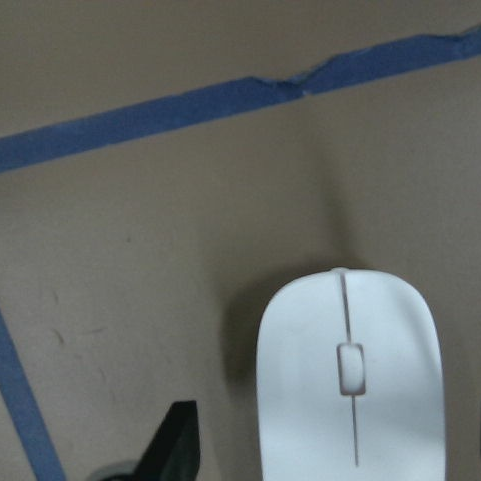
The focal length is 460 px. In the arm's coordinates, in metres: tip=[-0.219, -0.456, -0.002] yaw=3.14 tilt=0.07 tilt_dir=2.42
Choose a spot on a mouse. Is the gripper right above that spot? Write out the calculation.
Mouse: at (351, 375)
Going straight down, the gripper lands at: (338, 411)
Offset right in the image ≈ 0.002 m
Offset up in the image ≈ 0.021 m
Image right, in the arm's axes = (cos(yaw), sin(yaw)) = (cos(3.14), sin(3.14)) = (-1.000, 0.002)
Image up, in the arm's axes = (-sin(yaw), cos(yaw)) = (-0.002, -1.000)
Move = offset right * image right + offset up * image up = 0.002 * (-1.000, 0.002) + 0.021 * (-0.002, -1.000) = (-0.002, -0.021) m
New position = tip + move = (-0.219, -0.456) + (-0.002, -0.021) = (-0.221, -0.477) m
Length of the move = sqrt((-0.002)^2 + (-0.021)^2) = 0.021 m
Lined up (within 0.02 m)? 0.021 >= 0.02, so no
